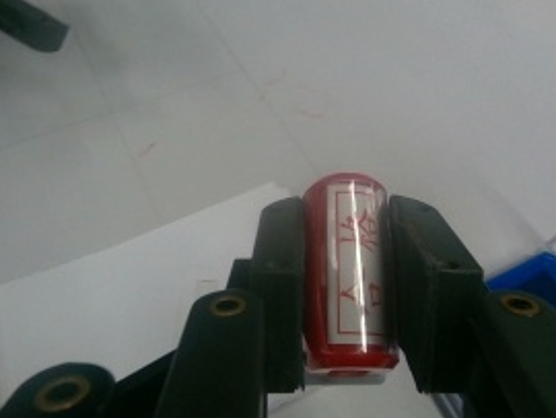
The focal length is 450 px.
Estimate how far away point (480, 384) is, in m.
0.072
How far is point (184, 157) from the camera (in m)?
0.264
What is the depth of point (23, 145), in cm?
26.4
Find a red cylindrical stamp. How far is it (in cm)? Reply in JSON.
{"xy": [346, 326], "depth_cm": 9.0}
